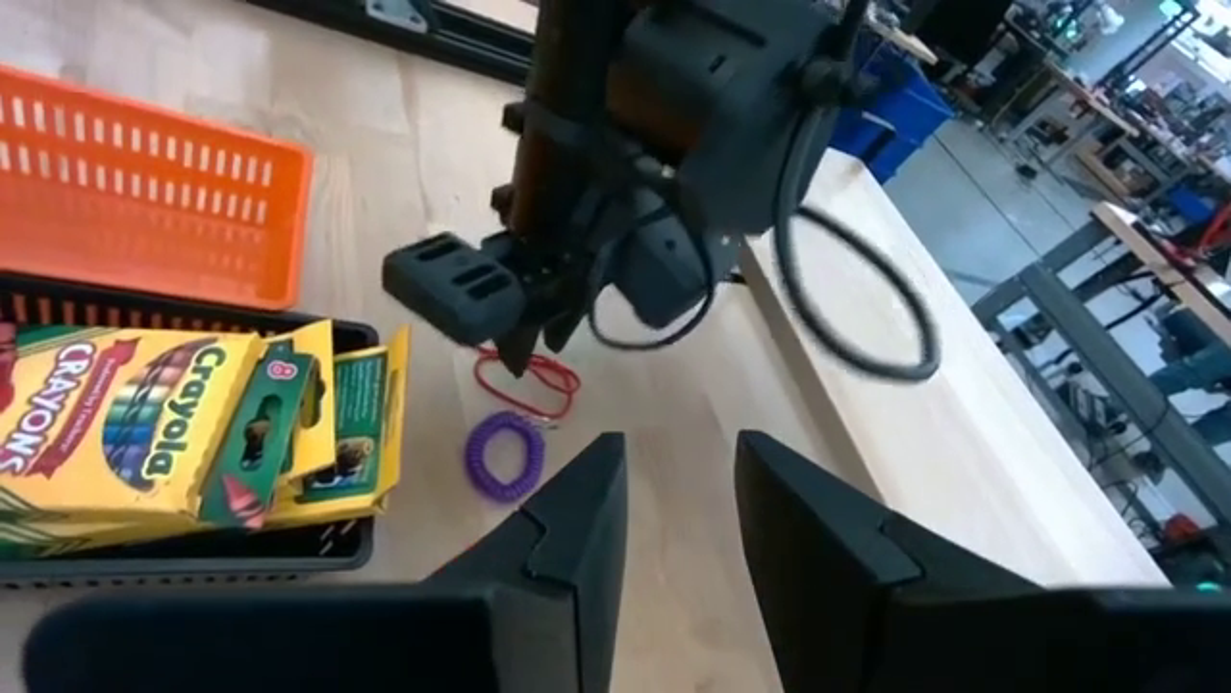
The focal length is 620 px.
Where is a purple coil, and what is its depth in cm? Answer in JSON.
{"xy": [502, 422], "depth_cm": 35.1}
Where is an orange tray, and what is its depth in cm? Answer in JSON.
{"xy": [156, 199], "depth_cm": 32.1}
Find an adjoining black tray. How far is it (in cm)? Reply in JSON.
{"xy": [212, 557], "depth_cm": 21.8}
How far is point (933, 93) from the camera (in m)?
3.05
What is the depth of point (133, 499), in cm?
19.6
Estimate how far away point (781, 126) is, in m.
0.21
